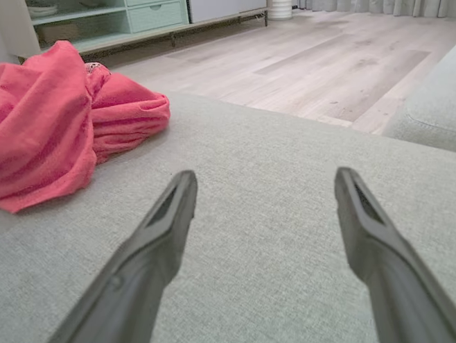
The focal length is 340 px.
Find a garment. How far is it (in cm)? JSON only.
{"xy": [45, 131], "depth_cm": 29.8}
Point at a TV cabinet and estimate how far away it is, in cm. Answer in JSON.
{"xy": [129, 7], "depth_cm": 200.8}
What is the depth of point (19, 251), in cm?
25.8
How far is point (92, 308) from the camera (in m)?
0.063
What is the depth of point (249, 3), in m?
2.809
